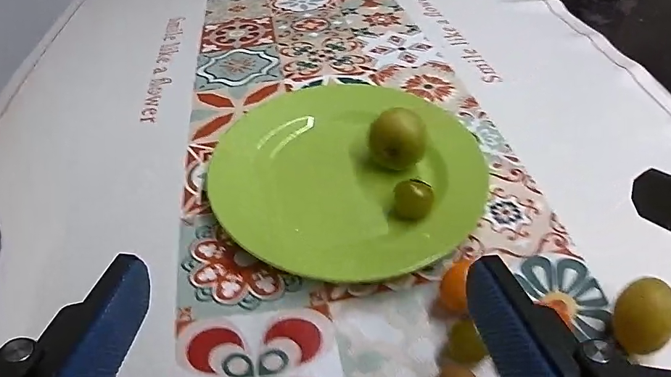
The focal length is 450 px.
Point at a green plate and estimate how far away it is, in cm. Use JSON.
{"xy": [299, 199], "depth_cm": 34.1}
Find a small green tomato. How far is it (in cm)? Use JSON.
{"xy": [413, 199], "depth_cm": 30.7}
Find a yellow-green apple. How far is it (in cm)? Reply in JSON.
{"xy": [645, 315], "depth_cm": 19.6}
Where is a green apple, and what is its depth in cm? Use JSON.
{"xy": [397, 137], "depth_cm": 34.2}
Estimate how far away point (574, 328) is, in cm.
23.8
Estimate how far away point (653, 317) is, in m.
0.192
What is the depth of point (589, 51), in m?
0.534
